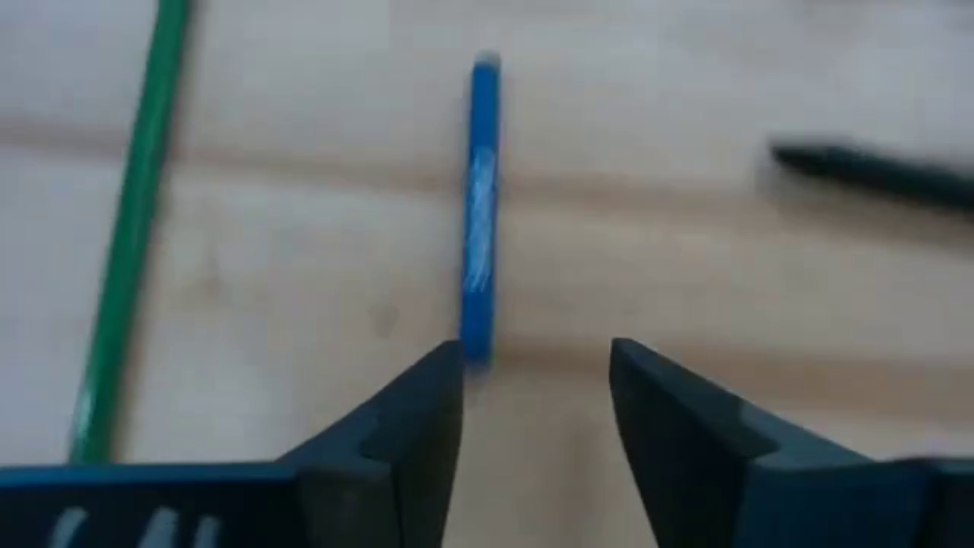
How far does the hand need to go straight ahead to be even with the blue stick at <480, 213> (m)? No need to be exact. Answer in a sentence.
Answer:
In the pointing direction, the distance still to close between the jaws and the blue stick at <480, 213> is 0.03 meters.
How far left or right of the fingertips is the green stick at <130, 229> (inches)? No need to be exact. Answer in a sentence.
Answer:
The lateral move that lines the hand up with the green stick at <130, 229> is 4 inches left.
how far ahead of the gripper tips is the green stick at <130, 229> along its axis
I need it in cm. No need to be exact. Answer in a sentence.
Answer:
The fingertips would draw even with the green stick at <130, 229> after a forward move of 3 centimeters.
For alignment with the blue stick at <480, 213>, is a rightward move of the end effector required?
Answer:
No
